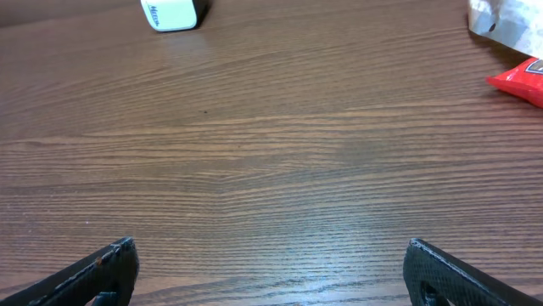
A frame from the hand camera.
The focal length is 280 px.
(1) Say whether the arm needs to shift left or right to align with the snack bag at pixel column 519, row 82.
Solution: right
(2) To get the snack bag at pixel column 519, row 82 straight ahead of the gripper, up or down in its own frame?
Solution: You'd move up.
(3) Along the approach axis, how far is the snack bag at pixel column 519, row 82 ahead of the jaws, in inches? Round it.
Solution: 7 inches along the approach axis.
